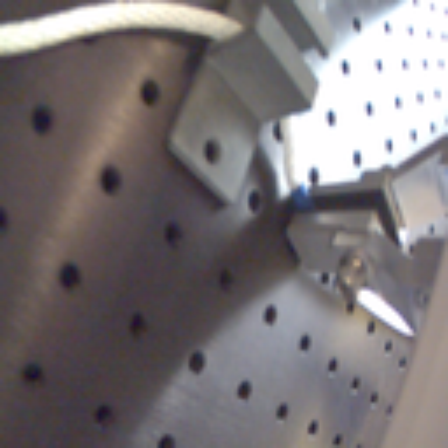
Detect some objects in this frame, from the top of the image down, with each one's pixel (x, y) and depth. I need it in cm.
white rope: [68, 26], 8.8 cm
gray metal bracket: [253, 78], 11.6 cm

